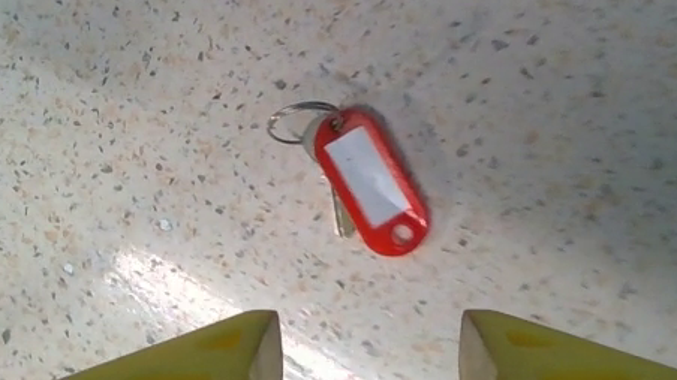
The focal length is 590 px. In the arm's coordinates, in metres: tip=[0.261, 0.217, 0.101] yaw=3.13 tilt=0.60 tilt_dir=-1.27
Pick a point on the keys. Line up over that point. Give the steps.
Keys: pixel (367, 180)
Where the gripper would land: (428, 266)
Offset right in the picture ≈ -0.018 m
Offset up in the picture ≈ 0.027 m
Picture right, in the arm's axes = (cos(yaw), sin(yaw)) = (cos(3.13), sin(3.13)) = (-1.000, 0.012)
Picture up, in the arm's axes = (-sin(yaw), cos(yaw)) = (-0.012, -1.000)
Move = offset right · picture right + offset up · picture up = -0.018 · (-1.000, 0.012) + 0.027 · (-0.012, -1.000) = (0.018, -0.027) m
Target = tip + move = (0.261, 0.217) + (0.018, -0.027) = (0.279, 0.190) m
Distance to move = √(0.018² + (-0.027)²) = 0.032 m
Lined up before moving (within 0.02 m)? 0.032 ≥ 0.02, so no
